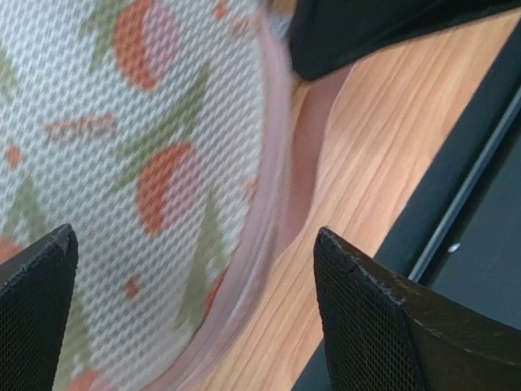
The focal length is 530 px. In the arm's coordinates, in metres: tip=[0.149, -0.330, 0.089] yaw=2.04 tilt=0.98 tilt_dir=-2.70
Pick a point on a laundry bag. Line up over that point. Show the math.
Laundry bag: pixel (73, 121)
Going straight down, the gripper lands at: (192, 240)
Gap right in the image ~ -0.037 m
Gap up in the image ~ 0.036 m
Image right, in the arm's axes = (cos(yaw), sin(yaw)) = (cos(2.04), sin(2.04)) = (-0.452, 0.892)
Image up, in the arm's axes = (-sin(yaw), cos(yaw)) = (-0.892, -0.452)
Move = gap right * image right + gap up * image up = -0.037 * (-0.452, 0.892) + 0.036 * (-0.892, -0.452) = (-0.015, -0.049) m
Goal = tip + move = (0.149, -0.330) + (-0.015, -0.049) = (0.134, -0.379) m
Distance to move = sqrt((-0.015)**2 + (-0.049)**2) = 0.051 m
Lined up before the move (within 0.02 m)? 0.051 >= 0.02, so no
